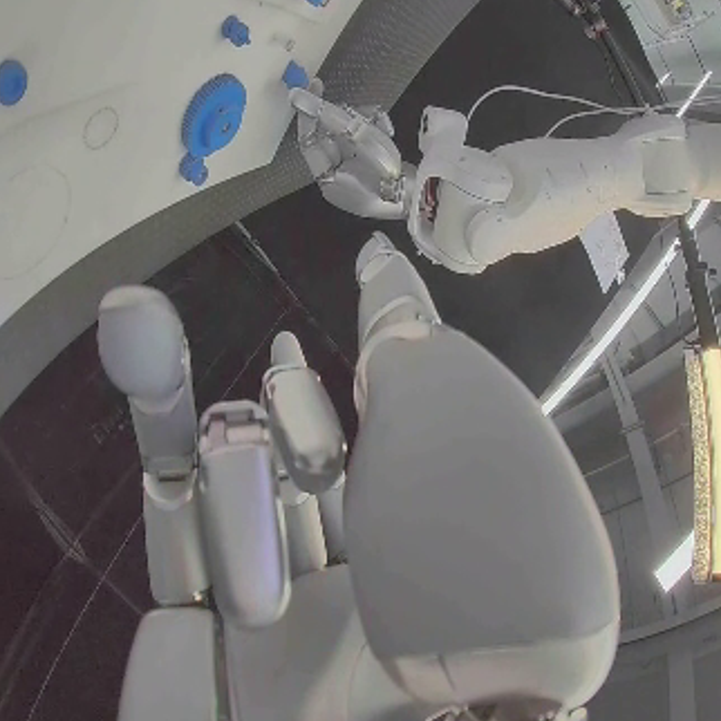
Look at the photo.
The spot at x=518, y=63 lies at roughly 66.6 cm from the camera.
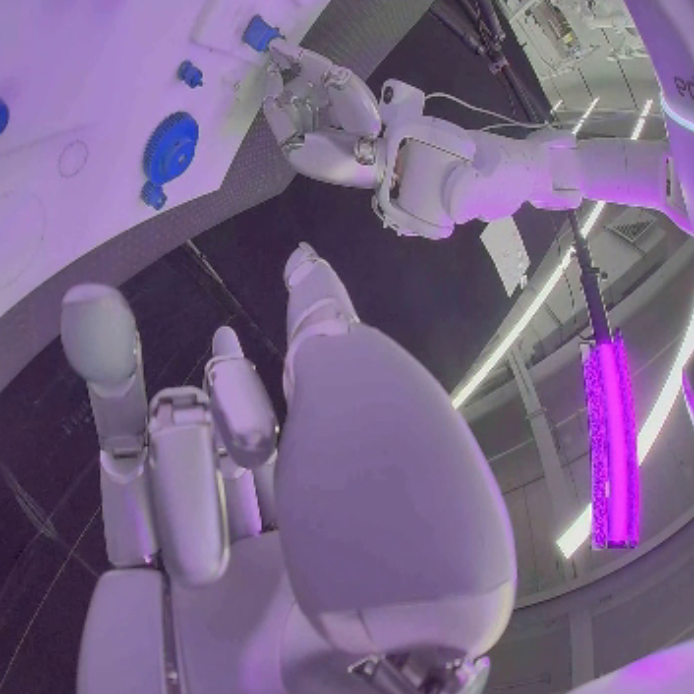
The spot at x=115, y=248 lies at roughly 20.9 cm from the camera.
